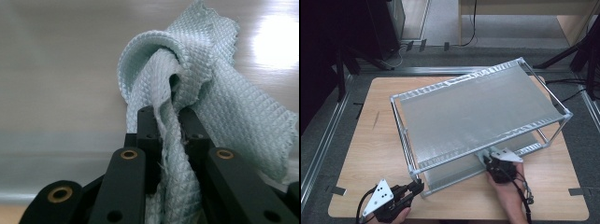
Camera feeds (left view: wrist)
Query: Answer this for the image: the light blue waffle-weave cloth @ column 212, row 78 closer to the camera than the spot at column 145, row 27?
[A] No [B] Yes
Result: B
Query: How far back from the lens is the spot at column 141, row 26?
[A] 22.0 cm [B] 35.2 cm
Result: A
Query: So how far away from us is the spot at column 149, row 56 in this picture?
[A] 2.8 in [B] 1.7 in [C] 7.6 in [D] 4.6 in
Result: D
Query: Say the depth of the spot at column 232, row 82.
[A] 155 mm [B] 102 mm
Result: B
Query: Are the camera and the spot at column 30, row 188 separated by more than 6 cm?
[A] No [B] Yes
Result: B
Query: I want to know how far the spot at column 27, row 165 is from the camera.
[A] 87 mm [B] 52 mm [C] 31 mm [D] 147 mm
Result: D
